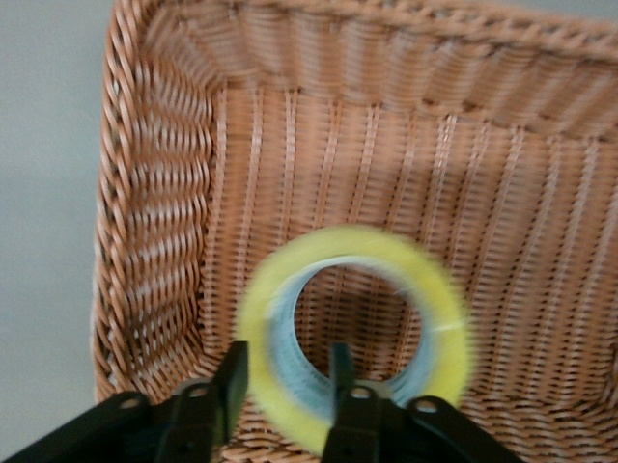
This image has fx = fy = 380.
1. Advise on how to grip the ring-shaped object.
Put one finger through the hole and the other outside the rim, then close gently on the ring's wall.
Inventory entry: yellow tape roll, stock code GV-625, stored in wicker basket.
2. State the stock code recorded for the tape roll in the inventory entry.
The stock code recorded for the tape roll is GV-625.
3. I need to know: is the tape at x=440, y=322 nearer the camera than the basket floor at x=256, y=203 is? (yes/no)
Yes
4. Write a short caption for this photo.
Gripper at a tape roll in a wicker basket
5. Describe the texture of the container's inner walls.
The walls have a ribbed, woven texture made of interlaced brown strands.
